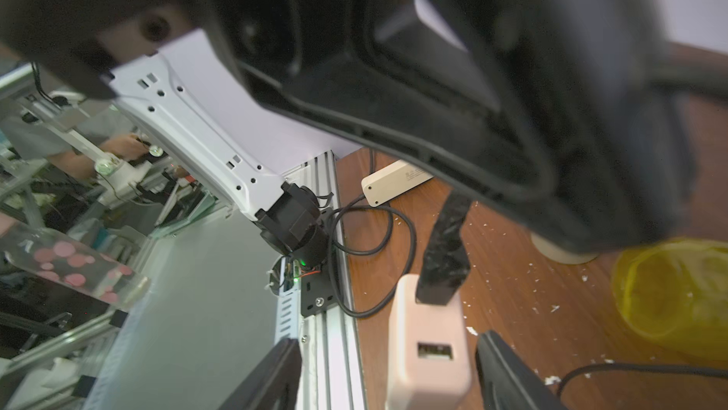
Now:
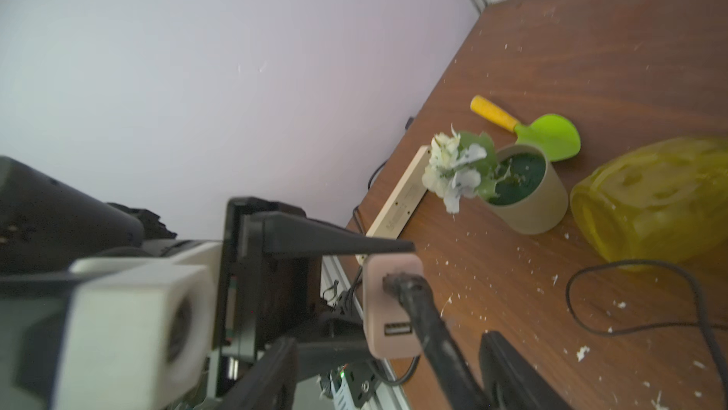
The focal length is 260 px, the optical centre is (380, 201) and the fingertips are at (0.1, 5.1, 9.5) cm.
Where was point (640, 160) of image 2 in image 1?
[724, 256]
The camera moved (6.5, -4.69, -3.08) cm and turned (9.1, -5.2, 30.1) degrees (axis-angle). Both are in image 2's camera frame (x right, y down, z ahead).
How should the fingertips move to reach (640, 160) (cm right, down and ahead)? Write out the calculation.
Match in image 1: (724, 256)
Lens distortion: small
Without the rotation = (724, 256) rotated by (-9.1, 5.2, -30.1) degrees = (782, 95)
Parallax in x = 782 − 640 = 142 px
Pixels from centre = 782 − 380 = 402 px
Depth = (focal length × move right − pixels from centre × move ahead) ÷ parallax = (260 × 6.5 − 402 × (-3.08)) ÷ 142 = (1690 − (-1238.16)) ÷ 142 = 2928.16 ÷ 142 = 20.6 cm
Right of the camera ≈ 20.6 cm
Down from the camera ≈ -3.0 cm
Offset = (right, down, depth) − fingertips = (20.6, -3.0, 20.6) − (0.1, 5.1, 9.5) = (20.5, -8.1, 11.1) cm
If I closed now, would that point be between the fingertips? no
